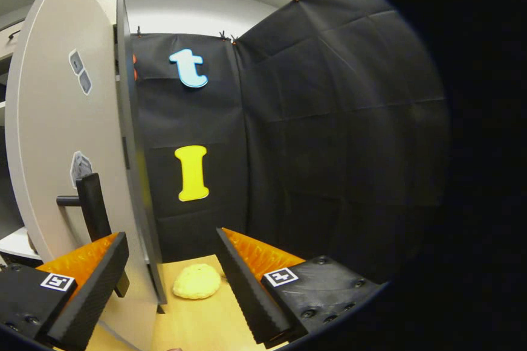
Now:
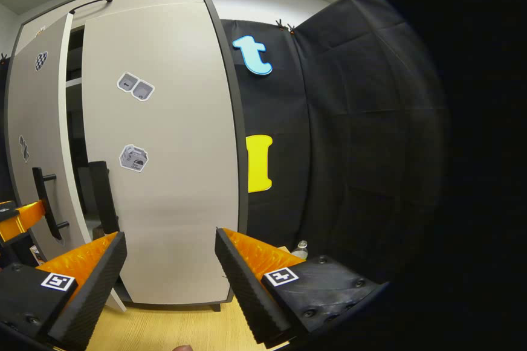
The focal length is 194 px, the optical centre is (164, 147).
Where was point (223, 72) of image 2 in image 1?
[113, 91]
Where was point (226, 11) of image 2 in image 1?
[171, 25]
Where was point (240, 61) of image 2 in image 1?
[175, 75]
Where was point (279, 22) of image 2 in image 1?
[222, 33]
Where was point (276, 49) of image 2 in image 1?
[214, 61]
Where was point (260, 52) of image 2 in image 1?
[196, 65]
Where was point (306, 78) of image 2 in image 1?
[243, 88]
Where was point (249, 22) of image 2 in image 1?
[191, 35]
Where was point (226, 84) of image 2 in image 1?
[114, 102]
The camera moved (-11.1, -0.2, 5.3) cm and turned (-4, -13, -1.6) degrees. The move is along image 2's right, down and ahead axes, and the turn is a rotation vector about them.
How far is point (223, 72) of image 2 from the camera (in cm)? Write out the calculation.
Same point in image 1: (113, 91)
Lens distortion: too large to triangulate
Depth by eye ≈ 28.9 cm
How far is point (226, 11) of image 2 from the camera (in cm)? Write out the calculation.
Same point in image 1: (171, 25)
Lens distortion: too large to triangulate
Depth by eye ≈ 92.8 cm
